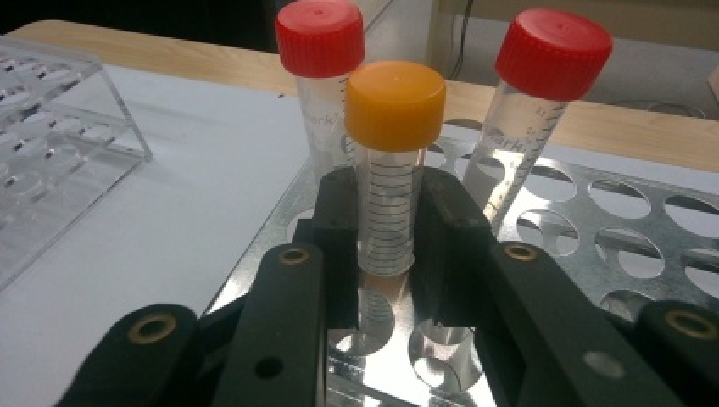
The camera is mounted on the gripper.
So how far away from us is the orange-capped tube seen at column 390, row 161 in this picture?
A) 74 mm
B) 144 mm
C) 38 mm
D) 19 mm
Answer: A) 74 mm
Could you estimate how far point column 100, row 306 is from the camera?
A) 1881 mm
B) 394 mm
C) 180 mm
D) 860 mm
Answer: C) 180 mm
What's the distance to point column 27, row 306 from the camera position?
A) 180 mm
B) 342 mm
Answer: A) 180 mm
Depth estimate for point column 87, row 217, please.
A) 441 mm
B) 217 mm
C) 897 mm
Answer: B) 217 mm
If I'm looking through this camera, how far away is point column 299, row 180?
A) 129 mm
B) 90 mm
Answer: A) 129 mm
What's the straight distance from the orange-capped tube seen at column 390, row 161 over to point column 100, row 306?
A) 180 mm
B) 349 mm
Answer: A) 180 mm
